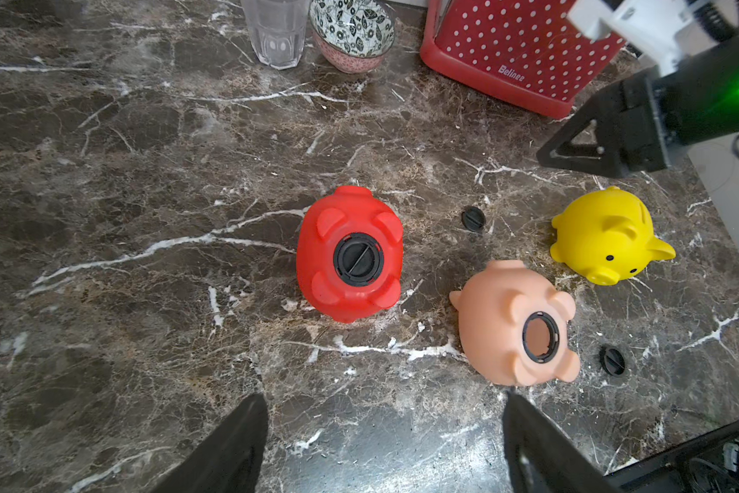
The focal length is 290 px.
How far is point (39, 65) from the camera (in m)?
0.327
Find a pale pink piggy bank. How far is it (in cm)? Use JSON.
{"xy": [515, 314], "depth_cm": 26.8}
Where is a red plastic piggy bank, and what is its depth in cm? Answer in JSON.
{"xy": [349, 260], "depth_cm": 25.3}
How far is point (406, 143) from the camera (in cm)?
42.8
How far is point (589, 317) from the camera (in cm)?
41.5
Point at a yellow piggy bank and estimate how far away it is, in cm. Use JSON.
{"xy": [608, 245], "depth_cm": 35.2}
